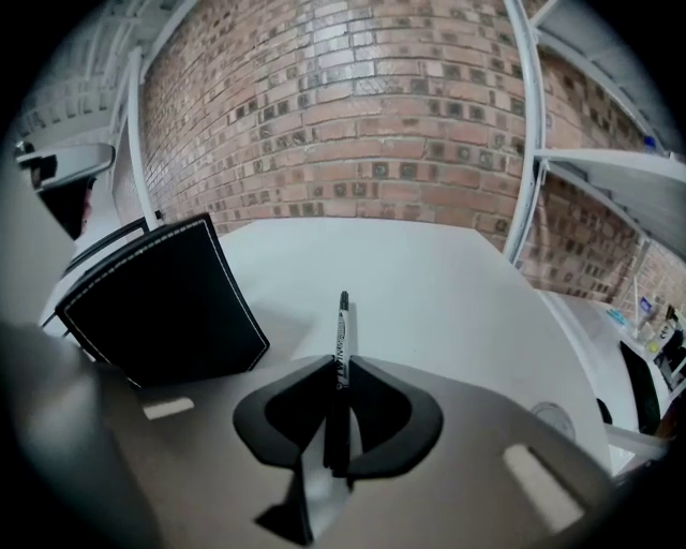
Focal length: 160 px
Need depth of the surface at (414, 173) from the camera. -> Somewhere near 0.393 metres.
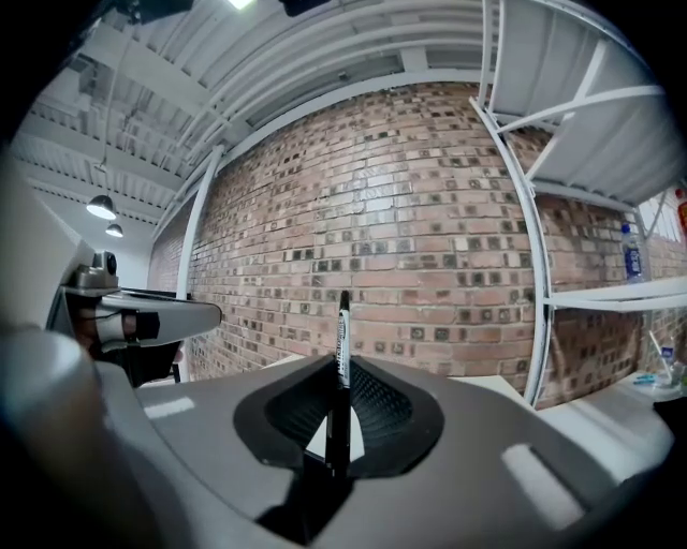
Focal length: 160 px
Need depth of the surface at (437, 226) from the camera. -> Somewhere near 0.527 metres.
